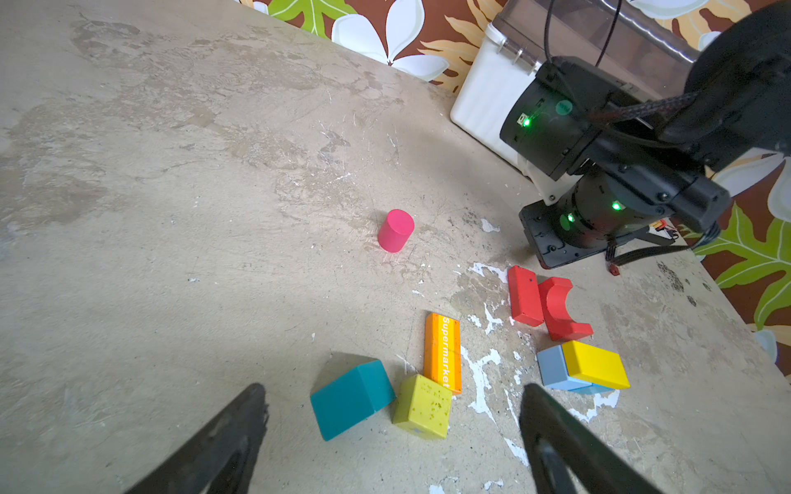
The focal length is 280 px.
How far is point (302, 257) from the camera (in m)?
0.25
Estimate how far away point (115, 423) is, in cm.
15.4
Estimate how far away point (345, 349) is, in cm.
21.9
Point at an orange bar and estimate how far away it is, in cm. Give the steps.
Pixel: (443, 350)
Endpoints: (424, 353), (460, 353)
Size in pixels = 460 − 424 = 36 px
Actual size ≈ 3.1 cm
Distance from the camera = focal length × actual size ÷ size in pixels = 280 × 3.1 ÷ 36 = 24.1 cm
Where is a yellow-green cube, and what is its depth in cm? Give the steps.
Pixel: (422, 406)
Endpoints: (397, 398), (449, 416)
Size in pixels = √((449 − 397)² + (416 − 398)²) = 55 px
Actual size ≈ 3.8 cm
Distance from the camera = focal length × actual size ÷ size in pixels = 280 × 3.8 ÷ 55 = 19.3 cm
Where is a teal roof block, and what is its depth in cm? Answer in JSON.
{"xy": [350, 404], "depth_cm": 18.3}
